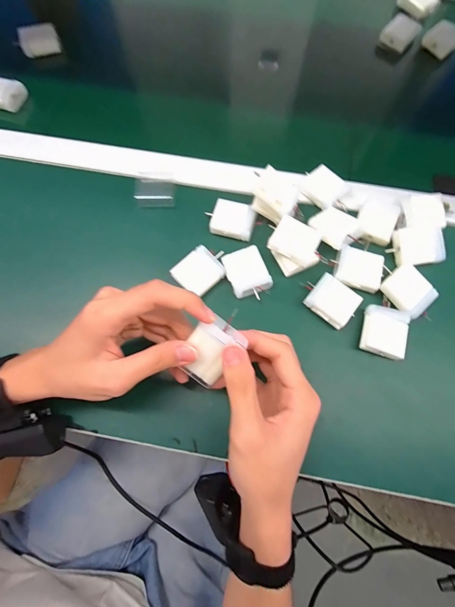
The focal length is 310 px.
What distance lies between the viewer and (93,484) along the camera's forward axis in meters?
0.381

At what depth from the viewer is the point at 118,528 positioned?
0.412m

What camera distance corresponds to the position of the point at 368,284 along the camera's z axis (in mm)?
336

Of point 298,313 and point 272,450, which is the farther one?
point 298,313

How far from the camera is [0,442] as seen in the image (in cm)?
27.3

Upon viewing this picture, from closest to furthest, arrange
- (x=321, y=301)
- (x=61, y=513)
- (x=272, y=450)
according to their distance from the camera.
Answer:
(x=272, y=450)
(x=321, y=301)
(x=61, y=513)

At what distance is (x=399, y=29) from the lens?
459mm

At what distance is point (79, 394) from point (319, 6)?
73.4 cm

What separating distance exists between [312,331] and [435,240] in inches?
6.80

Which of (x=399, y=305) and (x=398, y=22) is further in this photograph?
(x=398, y=22)

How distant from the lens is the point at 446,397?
313mm

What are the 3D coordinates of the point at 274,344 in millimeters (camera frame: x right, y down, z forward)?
(38, 33, 250)

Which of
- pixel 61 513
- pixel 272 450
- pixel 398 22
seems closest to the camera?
pixel 272 450

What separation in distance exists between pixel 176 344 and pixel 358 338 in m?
0.197

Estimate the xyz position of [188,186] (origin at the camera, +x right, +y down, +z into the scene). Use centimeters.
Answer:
(-4.9, -14.4, 38.0)

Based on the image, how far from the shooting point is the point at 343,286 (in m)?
0.329

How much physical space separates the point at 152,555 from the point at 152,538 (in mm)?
28

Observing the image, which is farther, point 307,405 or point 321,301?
point 321,301

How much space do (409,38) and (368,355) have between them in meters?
0.488

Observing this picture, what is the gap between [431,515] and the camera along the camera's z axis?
0.908 m

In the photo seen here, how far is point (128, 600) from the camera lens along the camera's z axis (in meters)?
0.356

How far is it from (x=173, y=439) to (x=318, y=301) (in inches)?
7.90

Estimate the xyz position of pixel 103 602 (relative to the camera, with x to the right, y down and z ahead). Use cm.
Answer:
(-13.8, 33.4, 34.5)
